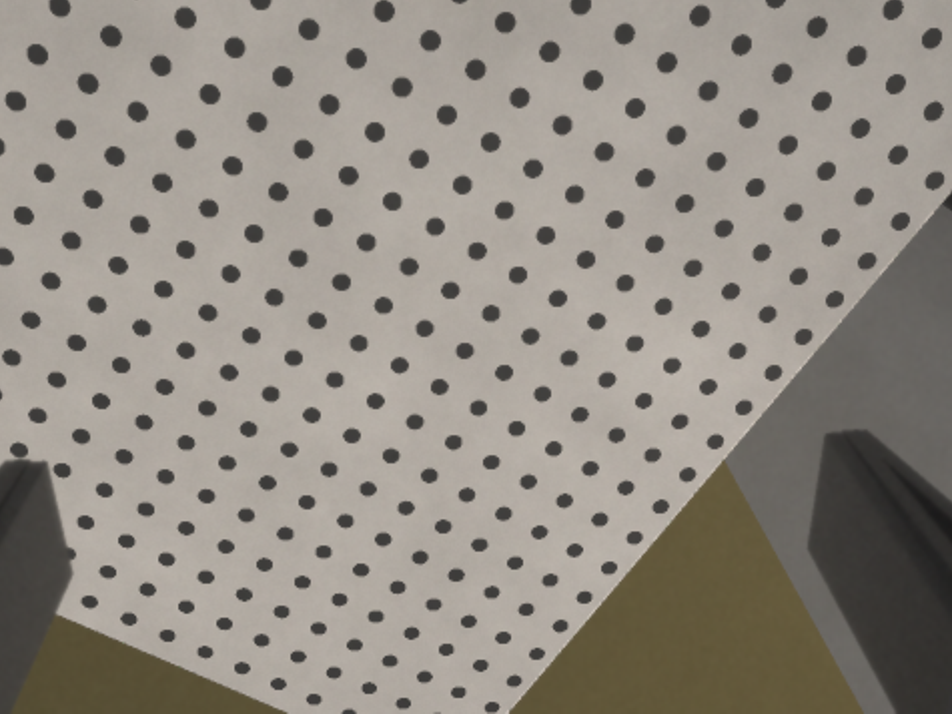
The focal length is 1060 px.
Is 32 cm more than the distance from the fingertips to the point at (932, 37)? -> yes
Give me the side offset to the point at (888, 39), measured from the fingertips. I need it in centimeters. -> Around 13 cm to the right.
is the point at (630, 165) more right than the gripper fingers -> yes
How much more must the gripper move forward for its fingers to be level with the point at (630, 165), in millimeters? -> Looks like 206 mm.
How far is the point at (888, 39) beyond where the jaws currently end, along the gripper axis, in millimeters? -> The point at (888, 39) is 208 mm ahead.
